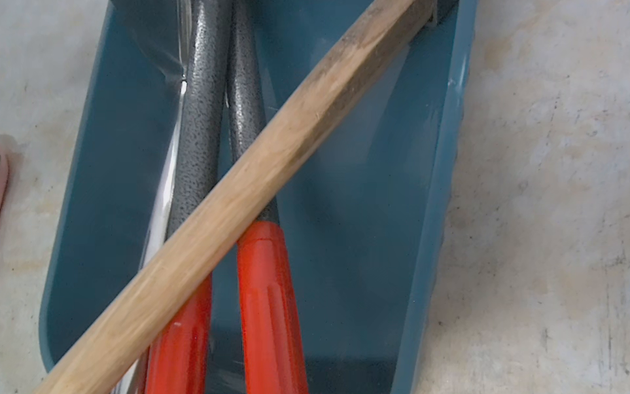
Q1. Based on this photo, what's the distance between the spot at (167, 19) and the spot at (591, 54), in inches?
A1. 9.8 in.

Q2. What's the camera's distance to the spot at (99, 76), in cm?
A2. 30.3 cm.

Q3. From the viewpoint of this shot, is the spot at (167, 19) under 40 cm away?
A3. Yep.

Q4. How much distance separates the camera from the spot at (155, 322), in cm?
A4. 18.4 cm.

